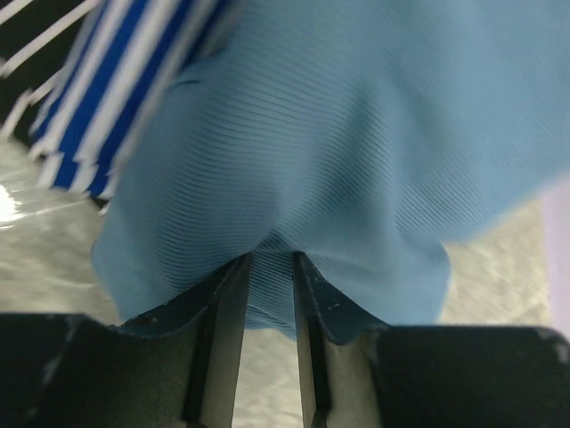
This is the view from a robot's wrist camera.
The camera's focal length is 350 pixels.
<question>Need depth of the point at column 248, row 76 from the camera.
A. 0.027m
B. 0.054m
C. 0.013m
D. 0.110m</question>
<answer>D.</answer>
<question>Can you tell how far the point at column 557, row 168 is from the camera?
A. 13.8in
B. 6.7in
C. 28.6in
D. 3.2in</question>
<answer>B.</answer>
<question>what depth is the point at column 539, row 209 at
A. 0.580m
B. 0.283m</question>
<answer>B.</answer>
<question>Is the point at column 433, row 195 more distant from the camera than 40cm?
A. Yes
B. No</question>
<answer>B.</answer>
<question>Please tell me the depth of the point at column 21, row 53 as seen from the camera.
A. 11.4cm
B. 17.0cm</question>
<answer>A.</answer>
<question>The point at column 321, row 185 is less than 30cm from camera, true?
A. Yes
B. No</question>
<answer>A.</answer>
